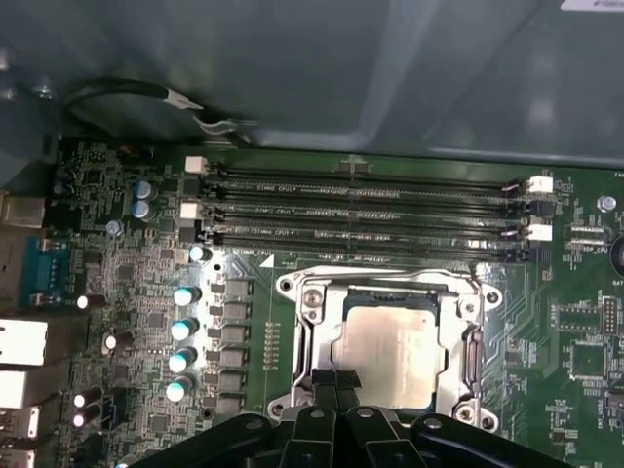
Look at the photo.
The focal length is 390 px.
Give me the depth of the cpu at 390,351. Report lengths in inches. Roughly 6.6 inches from the viewpoint.
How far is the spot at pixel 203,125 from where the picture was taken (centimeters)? Looks like 15.9 centimeters.
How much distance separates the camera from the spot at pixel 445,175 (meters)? I'd estimate 0.181 meters.
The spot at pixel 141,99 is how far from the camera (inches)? Looks like 5.5 inches.
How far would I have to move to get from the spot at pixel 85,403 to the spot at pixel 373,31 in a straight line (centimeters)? My estimate is 18.1 centimeters.
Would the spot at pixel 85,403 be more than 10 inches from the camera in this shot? no
